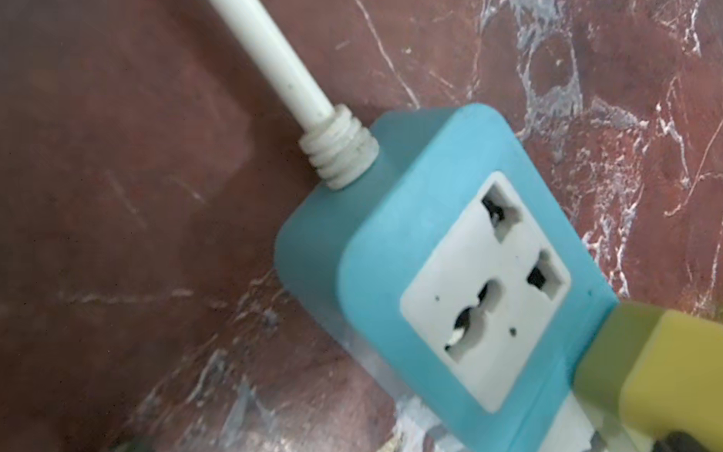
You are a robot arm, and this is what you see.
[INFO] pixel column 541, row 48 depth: 14.6 centimetres.
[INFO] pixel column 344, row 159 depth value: 10.2 centimetres.
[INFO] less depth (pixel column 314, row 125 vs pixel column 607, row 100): Pixel column 314, row 125.
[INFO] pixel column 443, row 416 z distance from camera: 10.2 centimetres.
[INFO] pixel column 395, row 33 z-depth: 12.3 centimetres.
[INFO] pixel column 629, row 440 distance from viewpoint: 11.3 centimetres.
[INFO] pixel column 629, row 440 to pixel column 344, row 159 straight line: 8.3 centimetres.
